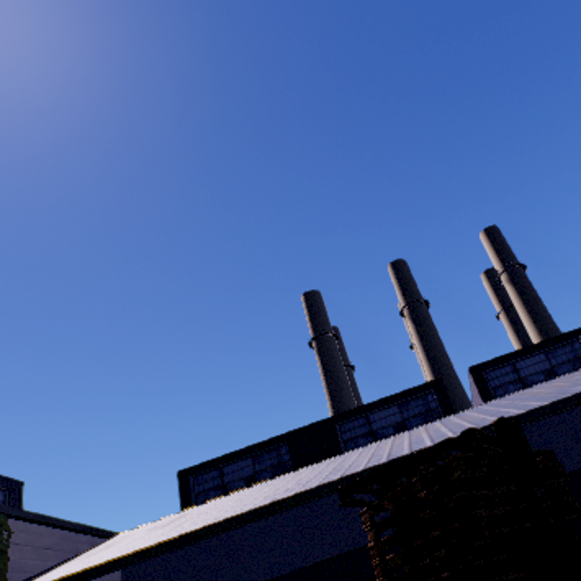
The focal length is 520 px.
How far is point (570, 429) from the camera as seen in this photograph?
555 inches

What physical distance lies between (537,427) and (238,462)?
37.4 feet

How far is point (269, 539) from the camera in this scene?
15.4 meters

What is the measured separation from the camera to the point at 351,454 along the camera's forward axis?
14875mm

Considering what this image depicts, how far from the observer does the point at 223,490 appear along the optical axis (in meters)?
20.1

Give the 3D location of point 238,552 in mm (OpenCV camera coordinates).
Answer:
(-1455, 7860, 15534)

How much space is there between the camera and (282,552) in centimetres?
1508

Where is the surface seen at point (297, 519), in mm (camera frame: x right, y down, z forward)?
(277, 6949, 15453)

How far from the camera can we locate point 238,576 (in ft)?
49.7

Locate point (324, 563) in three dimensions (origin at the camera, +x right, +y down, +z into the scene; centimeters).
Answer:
(104, 788, 1450)

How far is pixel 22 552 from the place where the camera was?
13463 millimetres

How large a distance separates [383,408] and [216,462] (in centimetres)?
680

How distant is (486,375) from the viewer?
1899cm

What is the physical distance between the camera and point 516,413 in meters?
9.52

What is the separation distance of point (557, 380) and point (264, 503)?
915 cm

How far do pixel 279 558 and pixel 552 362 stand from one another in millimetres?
11923

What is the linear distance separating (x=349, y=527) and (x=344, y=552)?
672mm

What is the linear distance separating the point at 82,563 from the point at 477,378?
1377 centimetres
